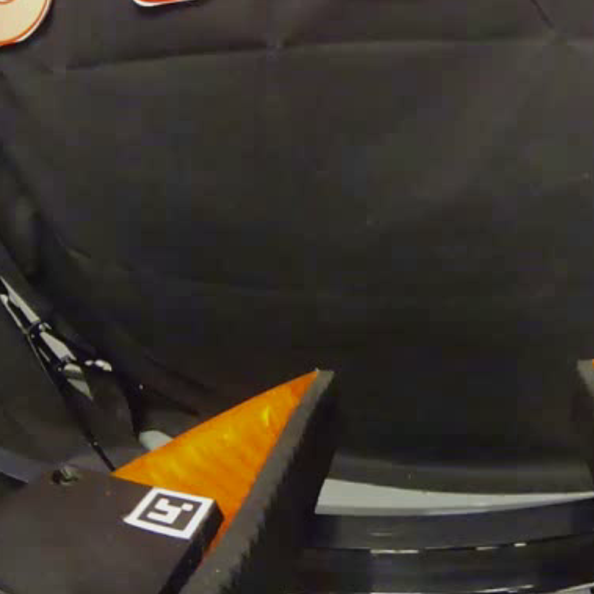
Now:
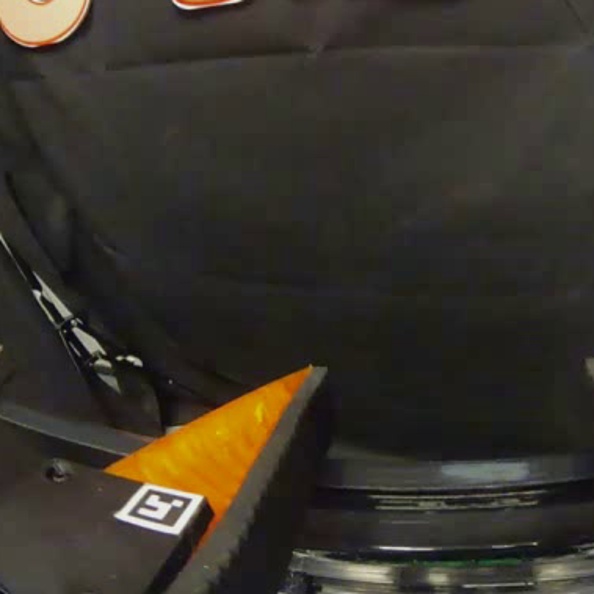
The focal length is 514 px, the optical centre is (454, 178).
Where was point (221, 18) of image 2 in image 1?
[181, 14]
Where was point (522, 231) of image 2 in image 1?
[487, 229]
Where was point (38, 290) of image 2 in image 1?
[5, 295]
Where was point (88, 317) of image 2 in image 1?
[56, 321]
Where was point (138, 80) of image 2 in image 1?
[99, 80]
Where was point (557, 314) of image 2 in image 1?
[524, 313]
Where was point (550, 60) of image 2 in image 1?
[513, 55]
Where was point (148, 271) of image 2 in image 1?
[112, 275]
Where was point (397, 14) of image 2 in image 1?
[357, 9]
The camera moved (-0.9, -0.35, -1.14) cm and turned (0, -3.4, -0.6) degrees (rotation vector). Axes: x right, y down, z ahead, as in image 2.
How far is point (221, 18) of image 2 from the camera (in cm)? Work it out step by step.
In image 1: (181, 14)
Lens distortion: too large to triangulate
Estimated depth ≈ 59.6 cm
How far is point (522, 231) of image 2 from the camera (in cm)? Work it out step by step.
In image 1: (487, 229)
Lens distortion: too large to triangulate
Estimated depth ≈ 69.7 cm
